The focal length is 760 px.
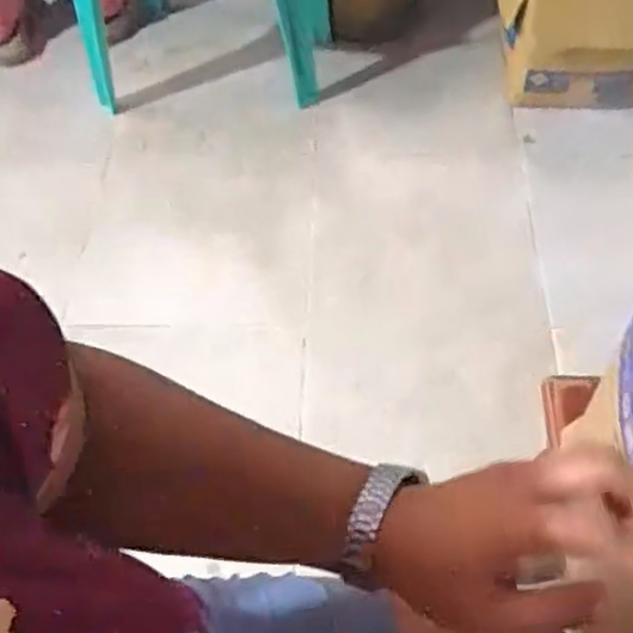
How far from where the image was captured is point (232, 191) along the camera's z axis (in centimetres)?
156.1

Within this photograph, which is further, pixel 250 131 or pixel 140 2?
pixel 140 2

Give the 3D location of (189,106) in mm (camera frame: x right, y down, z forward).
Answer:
(-252, -424, 1533)

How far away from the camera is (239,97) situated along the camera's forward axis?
1.532 metres

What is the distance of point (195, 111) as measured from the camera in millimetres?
1530

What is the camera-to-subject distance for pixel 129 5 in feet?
5.742

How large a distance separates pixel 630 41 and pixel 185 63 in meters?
0.891

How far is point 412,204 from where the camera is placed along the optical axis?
1.550 metres

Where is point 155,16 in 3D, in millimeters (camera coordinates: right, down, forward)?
(-367, -697, 1759)

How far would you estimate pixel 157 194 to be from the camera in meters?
1.568

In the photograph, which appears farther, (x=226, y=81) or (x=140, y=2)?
(x=140, y=2)

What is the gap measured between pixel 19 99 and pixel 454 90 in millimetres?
873

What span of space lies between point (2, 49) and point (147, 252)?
51.5 centimetres

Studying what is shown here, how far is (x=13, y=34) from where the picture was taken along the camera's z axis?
62.14 inches

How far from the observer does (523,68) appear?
1.412 m

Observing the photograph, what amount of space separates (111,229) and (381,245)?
1.823 feet

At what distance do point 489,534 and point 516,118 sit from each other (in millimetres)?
1265

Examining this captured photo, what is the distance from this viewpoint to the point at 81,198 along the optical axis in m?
1.583

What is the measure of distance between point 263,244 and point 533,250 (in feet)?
1.822

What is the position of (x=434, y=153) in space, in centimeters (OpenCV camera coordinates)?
(23.8, -33.0, 150.0)
